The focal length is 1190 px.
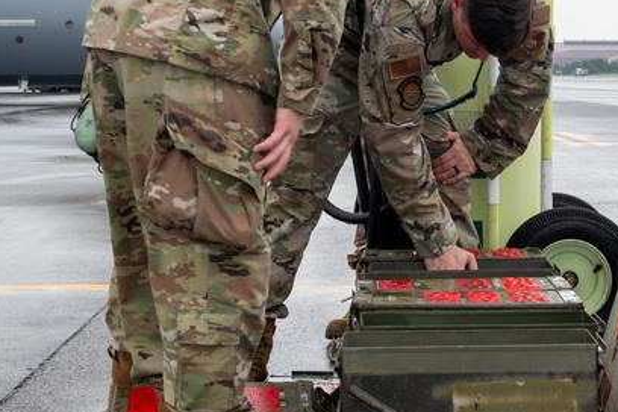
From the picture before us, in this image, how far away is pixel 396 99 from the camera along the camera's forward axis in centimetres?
376

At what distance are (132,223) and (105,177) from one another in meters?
0.15

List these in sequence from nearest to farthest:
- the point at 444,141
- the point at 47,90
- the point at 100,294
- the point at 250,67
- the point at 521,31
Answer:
1. the point at 250,67
2. the point at 521,31
3. the point at 444,141
4. the point at 100,294
5. the point at 47,90

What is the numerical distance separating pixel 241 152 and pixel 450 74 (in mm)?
1847

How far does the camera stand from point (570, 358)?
9.25 ft

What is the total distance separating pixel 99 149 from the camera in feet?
10.8

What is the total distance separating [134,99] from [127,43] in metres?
0.14

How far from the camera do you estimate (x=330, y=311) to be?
19.8 ft

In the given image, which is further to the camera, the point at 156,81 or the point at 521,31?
the point at 521,31

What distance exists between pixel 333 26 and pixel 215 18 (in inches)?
12.0

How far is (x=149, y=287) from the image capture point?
3573 millimetres

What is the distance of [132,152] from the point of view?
3158 millimetres

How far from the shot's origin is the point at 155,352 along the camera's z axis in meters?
3.61

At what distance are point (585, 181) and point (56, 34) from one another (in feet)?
57.6

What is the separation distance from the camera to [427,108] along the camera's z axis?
4.25 metres

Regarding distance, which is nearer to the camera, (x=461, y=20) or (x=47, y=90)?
(x=461, y=20)

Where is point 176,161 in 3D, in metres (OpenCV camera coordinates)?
(-0.33, -0.11, 3.06)

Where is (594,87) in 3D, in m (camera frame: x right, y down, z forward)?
(15.19, -6.33, 62.17)

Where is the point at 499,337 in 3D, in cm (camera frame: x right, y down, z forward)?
(50, 34, 311)

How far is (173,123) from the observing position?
3.01 metres

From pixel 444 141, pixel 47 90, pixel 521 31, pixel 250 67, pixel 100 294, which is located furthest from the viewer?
pixel 47 90

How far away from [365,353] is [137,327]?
94 cm
